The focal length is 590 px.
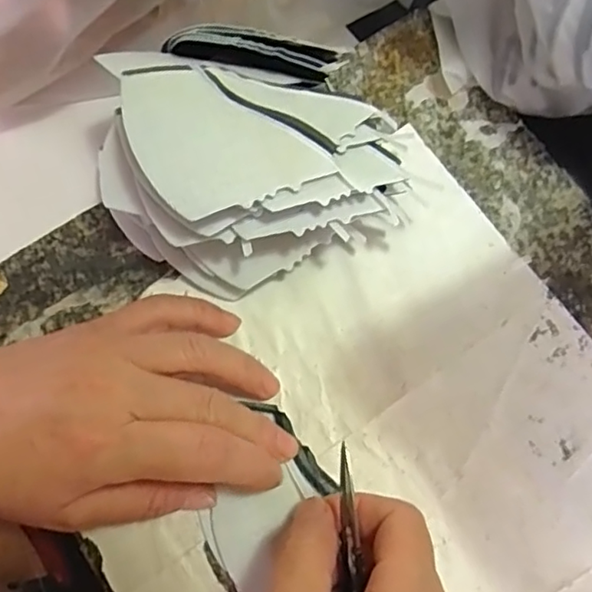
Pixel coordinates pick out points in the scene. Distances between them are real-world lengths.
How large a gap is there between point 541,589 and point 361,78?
10.42 inches

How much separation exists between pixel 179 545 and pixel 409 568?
4.43 inches

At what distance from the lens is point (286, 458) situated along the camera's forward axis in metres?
0.269

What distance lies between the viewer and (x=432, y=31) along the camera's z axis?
322mm

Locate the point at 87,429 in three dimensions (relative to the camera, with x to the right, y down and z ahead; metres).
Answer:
(-0.079, 0.051, 0.223)

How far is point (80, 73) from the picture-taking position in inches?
13.33

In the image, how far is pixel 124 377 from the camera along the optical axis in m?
0.236

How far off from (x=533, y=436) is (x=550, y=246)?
94mm

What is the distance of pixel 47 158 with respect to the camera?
1.174 ft

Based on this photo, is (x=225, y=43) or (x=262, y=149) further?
(x=225, y=43)

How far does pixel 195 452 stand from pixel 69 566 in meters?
0.192

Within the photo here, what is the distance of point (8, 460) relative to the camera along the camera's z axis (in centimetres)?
22.3

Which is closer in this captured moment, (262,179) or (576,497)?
(262,179)

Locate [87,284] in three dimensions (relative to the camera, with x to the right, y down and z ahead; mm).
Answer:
(-106, -6, 301)

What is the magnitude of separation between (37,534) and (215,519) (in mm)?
148

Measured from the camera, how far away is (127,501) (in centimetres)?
24.7

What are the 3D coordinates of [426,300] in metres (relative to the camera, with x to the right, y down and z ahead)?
(0.065, 0.002, 0.291)

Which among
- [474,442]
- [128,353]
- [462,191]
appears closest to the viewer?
[128,353]

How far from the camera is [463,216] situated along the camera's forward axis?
30.1 centimetres

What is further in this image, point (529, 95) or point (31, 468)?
point (529, 95)

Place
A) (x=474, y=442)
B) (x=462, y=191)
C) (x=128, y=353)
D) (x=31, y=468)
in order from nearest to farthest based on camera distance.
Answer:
1. (x=31, y=468)
2. (x=128, y=353)
3. (x=474, y=442)
4. (x=462, y=191)

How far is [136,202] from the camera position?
26.6 cm

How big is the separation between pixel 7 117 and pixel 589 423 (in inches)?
14.14
